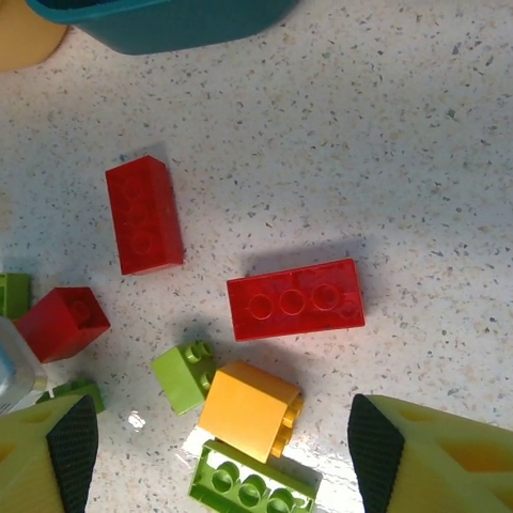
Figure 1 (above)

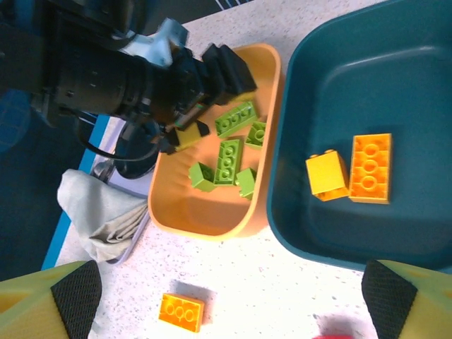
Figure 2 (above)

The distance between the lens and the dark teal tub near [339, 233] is 10.8 in.
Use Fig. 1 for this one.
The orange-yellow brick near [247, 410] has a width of 2.0 in.
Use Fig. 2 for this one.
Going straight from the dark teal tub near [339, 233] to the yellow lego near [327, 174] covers 2.4 in.
